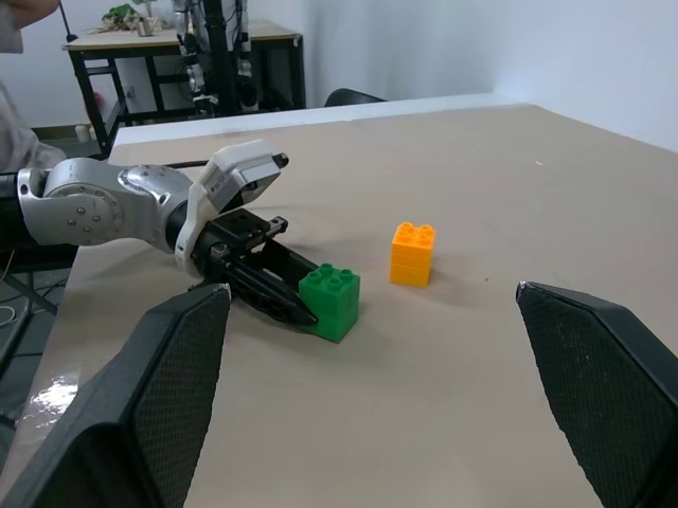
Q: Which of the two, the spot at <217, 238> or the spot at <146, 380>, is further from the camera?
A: spot at <217, 238>
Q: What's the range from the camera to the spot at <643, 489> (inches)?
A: 2.5
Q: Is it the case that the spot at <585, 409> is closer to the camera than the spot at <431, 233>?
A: yes
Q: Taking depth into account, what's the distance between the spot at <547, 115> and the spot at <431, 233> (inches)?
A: 23.5
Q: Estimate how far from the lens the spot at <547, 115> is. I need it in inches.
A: 30.4
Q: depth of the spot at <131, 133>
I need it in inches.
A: 28.4
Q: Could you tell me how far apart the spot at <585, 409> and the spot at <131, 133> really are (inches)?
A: 31.3
